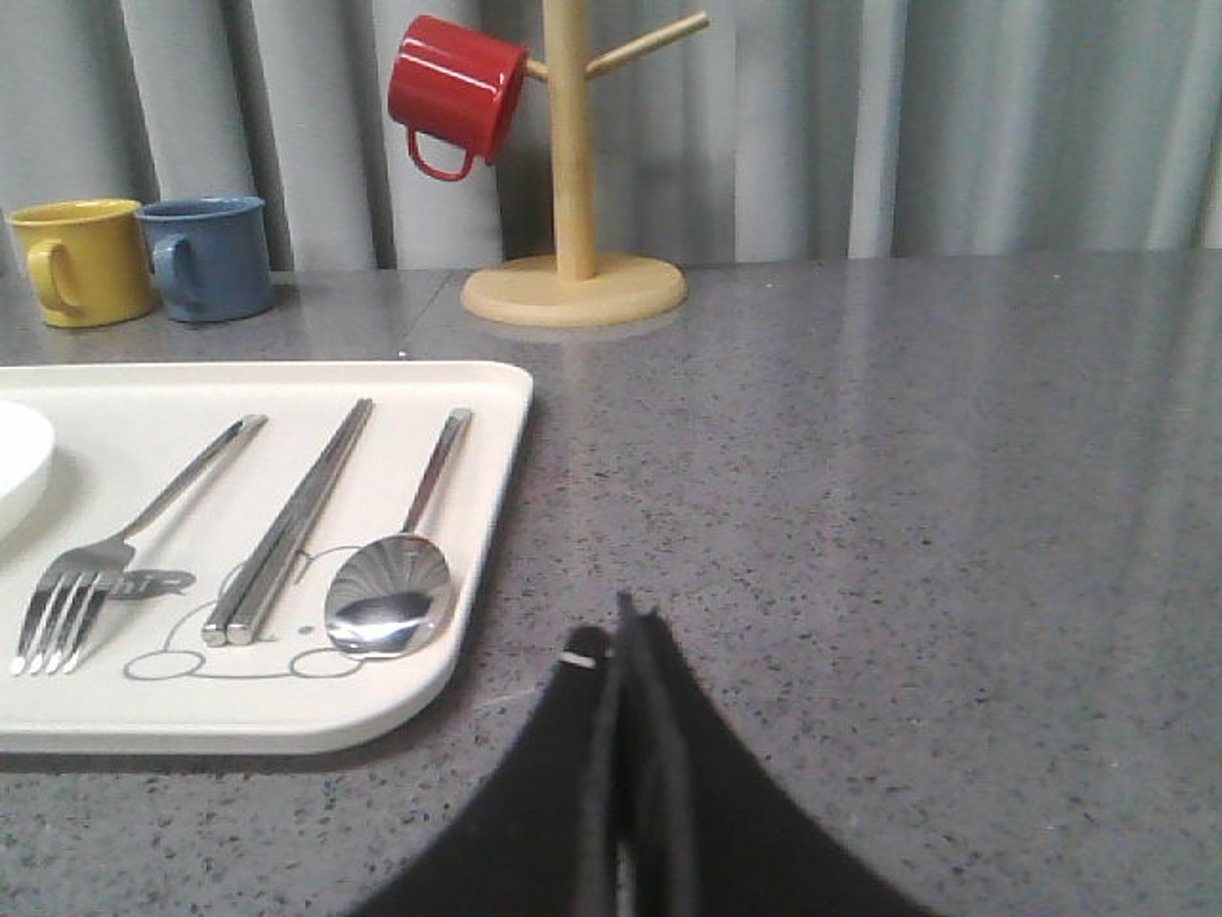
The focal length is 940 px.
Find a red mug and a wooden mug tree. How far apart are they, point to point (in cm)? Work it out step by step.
Red mug: pixel (455, 77), depth ≈ 55.8 cm
Wooden mug tree: pixel (569, 287), depth ≈ 60.5 cm
Gap in the image plane ≈ 13.3 cm
Depth gap = 60.5 - 55.8 = 4.7 cm
Distance = √(gap in the image plane² + depth gap²) = √(13.3² + 4.7²) = 14.1 cm
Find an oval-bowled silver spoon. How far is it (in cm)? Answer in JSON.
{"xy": [388, 606], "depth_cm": 28.1}
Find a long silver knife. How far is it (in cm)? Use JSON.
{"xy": [249, 600], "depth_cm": 29.3}
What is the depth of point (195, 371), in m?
0.474
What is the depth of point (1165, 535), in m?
0.321
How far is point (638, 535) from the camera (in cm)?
33.1
